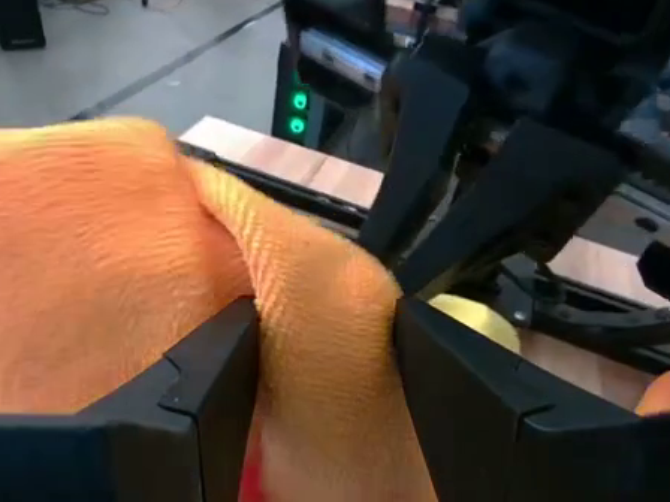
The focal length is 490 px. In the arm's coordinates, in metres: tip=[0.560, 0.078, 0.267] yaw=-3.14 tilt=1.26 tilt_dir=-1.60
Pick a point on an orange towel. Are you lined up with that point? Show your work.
Orange towel: at (308, 339)
Spot straight below the gripper: (333, 322)
Gap right in the image ≈ -0.007 m
Gap up in the image ≈ -0.010 m
Image right, in the arm's axes = (cos(yaw), sin(yaw)) = (cos(-3.14), sin(-3.14)) = (-1.000, -0.002)
Image up, in the arm's axes = (-sin(yaw), cos(yaw)) = (0.002, -1.000)
Move = gap right · image right + gap up · image up = -0.007 · (-1.000, -0.002) + (-0.010) · (0.002, -1.000) = (0.007, 0.010) m
Target = tip + move = (0.560, 0.078) + (0.007, 0.010) = (0.567, 0.088) m
Length of the move = √(0.007² + 0.010²) = 0.012 m
Lined up (within 0.02 m)? 0.012 < 0.02, so yes
